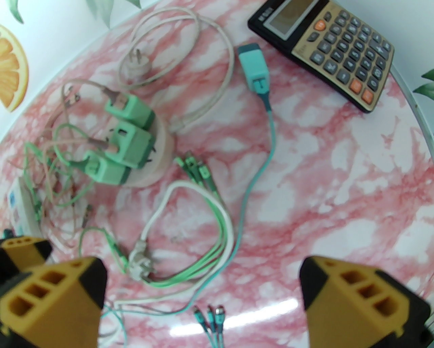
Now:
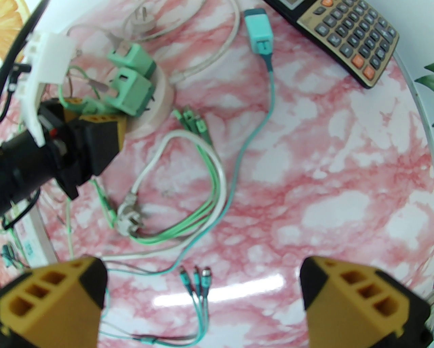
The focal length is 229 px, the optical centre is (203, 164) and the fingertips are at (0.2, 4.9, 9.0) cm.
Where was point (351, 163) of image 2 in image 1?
[355, 193]
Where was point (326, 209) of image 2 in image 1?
[333, 240]
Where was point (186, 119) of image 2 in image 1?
[189, 166]
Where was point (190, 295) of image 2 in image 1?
[205, 332]
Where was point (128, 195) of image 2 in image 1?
[138, 242]
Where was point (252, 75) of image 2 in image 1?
[251, 115]
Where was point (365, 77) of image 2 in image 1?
[364, 102]
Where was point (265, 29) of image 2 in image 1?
[260, 65]
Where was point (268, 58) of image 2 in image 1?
[265, 97]
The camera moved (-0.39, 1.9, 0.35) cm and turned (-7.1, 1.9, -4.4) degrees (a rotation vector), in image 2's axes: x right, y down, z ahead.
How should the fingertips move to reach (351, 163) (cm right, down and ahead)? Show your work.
Match in image 1: (355, 193)
Lens distortion: too large to triangulate
Depth by eye ≈ 20.9 cm
Right of the camera ≈ 16.3 cm
Down from the camera ≈ -0.1 cm
From the fingertips = (right, down, depth) - fingertips = (16.3, -0.1, 20.9) - (0.2, 4.9, 9.0) = (16.1, -5.0, 11.9) cm
Between the fingers? no
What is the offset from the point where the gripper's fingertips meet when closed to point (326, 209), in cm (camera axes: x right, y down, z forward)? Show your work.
Match in image 1: (333, 240)
Lens distortion: too large to triangulate
Depth by eye ≈ 21.4 cm
Right of the camera ≈ 13.2 cm
Down from the camera ≈ 4.8 cm
From the fingertips = (right, down, depth) - fingertips = (13.2, 4.8, 21.4) - (0.2, 4.9, 9.0) = (13.0, -0.1, 12.4) cm
Between the fingers? no
